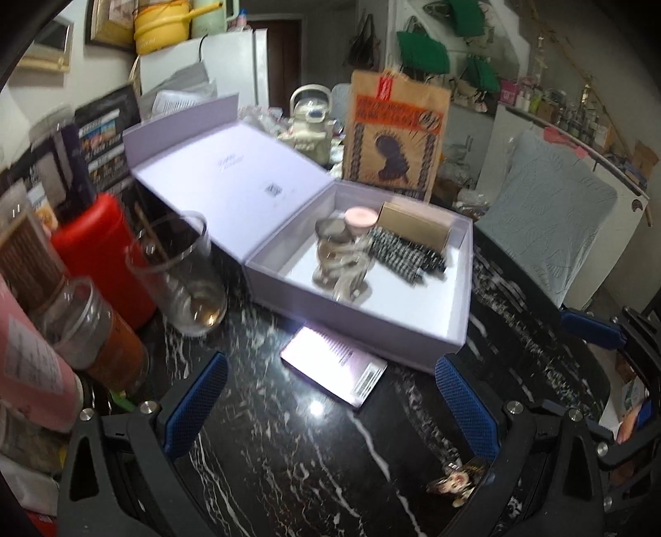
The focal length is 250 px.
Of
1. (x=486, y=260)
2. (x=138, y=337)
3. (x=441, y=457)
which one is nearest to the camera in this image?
(x=441, y=457)

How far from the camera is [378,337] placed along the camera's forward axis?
22.6 cm

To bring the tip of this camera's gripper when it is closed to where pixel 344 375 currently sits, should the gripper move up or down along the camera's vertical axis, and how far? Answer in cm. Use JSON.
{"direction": "down", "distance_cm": 4.9}

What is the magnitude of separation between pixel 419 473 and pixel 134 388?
0.942 ft

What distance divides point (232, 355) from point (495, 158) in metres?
1.879

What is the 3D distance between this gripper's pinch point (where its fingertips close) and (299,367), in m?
0.100

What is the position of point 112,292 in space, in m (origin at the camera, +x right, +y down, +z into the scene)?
(-0.225, 0.014, 0.192)

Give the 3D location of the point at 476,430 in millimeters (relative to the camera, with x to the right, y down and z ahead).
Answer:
(51, 52, 65)

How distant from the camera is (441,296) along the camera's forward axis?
0.966ft

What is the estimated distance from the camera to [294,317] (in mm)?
269

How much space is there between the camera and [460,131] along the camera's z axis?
1779mm

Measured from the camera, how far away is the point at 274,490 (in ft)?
0.490

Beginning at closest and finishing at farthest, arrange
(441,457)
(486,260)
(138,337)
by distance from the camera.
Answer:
(441,457) → (138,337) → (486,260)

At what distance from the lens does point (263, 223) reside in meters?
0.279

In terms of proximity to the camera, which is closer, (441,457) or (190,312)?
(441,457)

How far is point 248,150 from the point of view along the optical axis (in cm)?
33.5

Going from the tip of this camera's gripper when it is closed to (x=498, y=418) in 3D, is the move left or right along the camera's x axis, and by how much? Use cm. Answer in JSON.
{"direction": "right", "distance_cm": 5.4}

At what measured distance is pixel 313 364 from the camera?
0.717ft

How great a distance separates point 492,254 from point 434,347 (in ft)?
0.873

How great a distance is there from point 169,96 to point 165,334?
0.505 m

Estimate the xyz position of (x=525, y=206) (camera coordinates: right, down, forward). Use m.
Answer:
(0.674, -0.252, 0.653)

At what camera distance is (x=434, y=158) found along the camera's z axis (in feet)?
1.152

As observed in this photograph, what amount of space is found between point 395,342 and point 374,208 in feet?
0.775

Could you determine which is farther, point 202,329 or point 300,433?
point 202,329

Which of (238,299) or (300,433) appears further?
(238,299)

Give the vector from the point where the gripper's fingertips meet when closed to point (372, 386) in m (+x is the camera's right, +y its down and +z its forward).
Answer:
(0.037, 0.058, 0.075)

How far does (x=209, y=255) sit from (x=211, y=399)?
16.3cm
